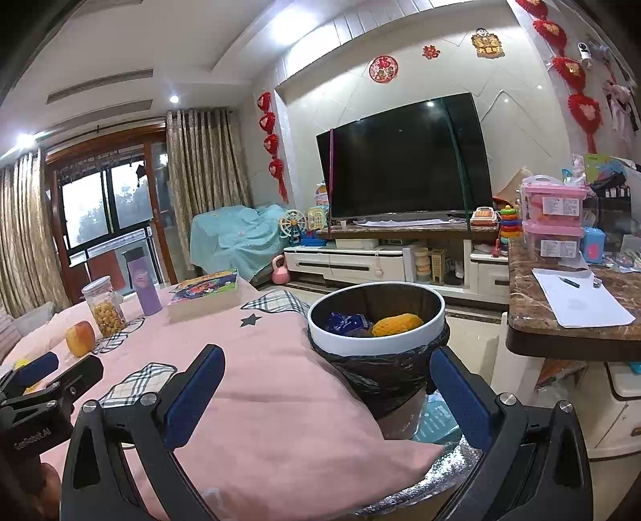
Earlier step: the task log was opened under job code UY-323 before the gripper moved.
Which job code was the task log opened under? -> UY-323
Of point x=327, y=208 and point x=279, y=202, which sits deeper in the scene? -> point x=279, y=202
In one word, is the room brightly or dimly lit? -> brightly
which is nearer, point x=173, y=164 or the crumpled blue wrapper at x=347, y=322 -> the crumpled blue wrapper at x=347, y=322
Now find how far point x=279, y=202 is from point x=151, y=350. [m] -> 2.34 m
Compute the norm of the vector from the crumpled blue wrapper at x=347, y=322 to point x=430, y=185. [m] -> 1.22 m
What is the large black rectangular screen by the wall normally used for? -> watching television
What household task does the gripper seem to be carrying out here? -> putting rubbish in a bin
